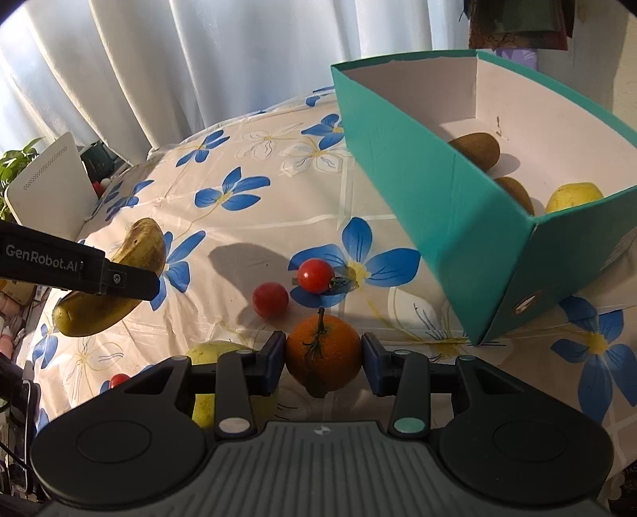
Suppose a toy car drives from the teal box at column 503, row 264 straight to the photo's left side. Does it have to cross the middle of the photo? Yes
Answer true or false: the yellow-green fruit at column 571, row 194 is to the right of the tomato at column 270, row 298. True
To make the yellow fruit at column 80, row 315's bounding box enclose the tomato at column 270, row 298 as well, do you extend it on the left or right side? Right
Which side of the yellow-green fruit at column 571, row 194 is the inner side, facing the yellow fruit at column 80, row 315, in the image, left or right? Left
